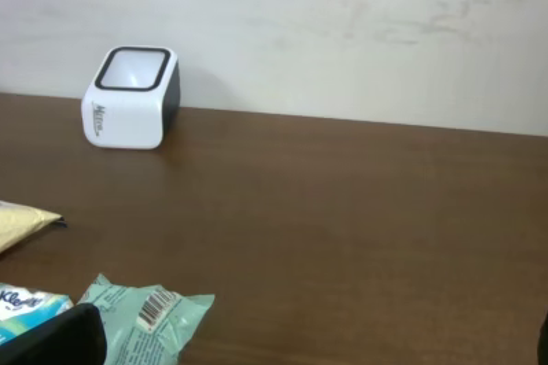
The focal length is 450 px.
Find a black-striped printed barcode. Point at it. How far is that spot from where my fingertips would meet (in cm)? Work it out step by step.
Where the fingertips would meet: pixel (319, 329), depth ≈ 9.5 cm
Black-striped printed barcode: pixel (161, 299), depth ≈ 27.1 cm
Ahead = object depth − fingertip depth = 27.1 − 9.5 = 17.6 cm
Right of the fingertips ≈ -9.6 cm
Down from the fingertips ≈ 4.7 cm
Distance = √(ahead² + right² + down²) = √(17.6² + (-9.6)² + 4.7²) = 20.6 cm
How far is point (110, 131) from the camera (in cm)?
51.0
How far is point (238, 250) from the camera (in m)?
0.378
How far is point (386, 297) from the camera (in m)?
0.342
